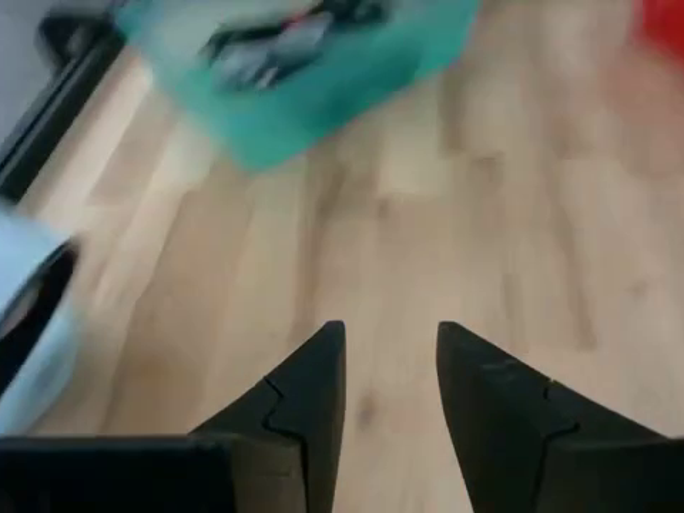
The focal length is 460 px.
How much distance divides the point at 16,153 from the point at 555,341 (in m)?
0.547

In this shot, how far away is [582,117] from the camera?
1.478 feet

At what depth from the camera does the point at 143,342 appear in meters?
0.339

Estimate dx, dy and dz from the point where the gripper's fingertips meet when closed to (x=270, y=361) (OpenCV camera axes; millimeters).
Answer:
(-62, 52, 210)

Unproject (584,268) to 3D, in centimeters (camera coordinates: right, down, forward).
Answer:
(18.2, 0.9, 34.1)

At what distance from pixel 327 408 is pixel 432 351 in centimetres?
25.2

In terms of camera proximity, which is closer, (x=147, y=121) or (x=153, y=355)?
(x=153, y=355)

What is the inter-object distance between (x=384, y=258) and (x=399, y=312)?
5.1 centimetres

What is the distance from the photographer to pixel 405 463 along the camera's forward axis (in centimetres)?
27.1

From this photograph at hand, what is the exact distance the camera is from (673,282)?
0.326 metres

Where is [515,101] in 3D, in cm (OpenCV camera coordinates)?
(18.0, -16.1, 47.6)

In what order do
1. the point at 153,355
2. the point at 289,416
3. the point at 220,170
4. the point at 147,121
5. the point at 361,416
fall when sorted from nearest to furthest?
the point at 289,416, the point at 361,416, the point at 153,355, the point at 220,170, the point at 147,121

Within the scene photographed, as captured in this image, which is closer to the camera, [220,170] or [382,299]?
[382,299]

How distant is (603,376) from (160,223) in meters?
0.368

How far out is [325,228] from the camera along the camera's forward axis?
0.388m

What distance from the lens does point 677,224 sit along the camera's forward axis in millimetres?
357

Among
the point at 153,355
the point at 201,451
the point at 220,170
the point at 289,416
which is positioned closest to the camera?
the point at 201,451

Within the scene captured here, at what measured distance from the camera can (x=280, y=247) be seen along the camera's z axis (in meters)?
0.381

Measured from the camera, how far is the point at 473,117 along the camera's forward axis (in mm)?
465

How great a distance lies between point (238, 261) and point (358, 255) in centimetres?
9.7

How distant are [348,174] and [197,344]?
201 mm

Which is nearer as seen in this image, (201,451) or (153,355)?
(201,451)

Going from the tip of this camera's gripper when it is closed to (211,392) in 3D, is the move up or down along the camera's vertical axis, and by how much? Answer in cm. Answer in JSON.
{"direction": "down", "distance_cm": 7.1}

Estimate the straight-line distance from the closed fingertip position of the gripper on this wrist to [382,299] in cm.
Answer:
23.1

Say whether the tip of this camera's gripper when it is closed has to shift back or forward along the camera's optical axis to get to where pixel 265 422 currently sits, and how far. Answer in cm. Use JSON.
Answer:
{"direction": "back", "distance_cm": 4.8}

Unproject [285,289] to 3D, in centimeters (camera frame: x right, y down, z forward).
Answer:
(-4.3, 2.6, 35.3)

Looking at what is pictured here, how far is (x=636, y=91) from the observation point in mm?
466
